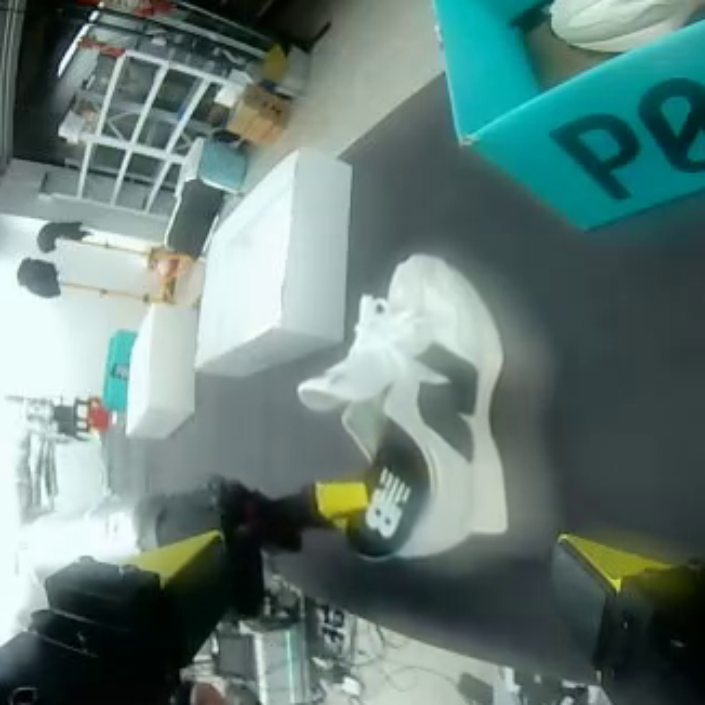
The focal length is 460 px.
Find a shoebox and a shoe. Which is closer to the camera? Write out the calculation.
Shoebox: at (595, 145), depth ≈ 24.9 cm
Shoe: at (414, 383), depth ≈ 37.7 cm
Compare the depths: 24.9 < 37.7
Closer: shoebox
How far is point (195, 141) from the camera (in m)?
3.32
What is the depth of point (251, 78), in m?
2.75
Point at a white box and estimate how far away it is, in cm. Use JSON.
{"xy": [277, 254], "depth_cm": 59.2}
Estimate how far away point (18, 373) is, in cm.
325.7
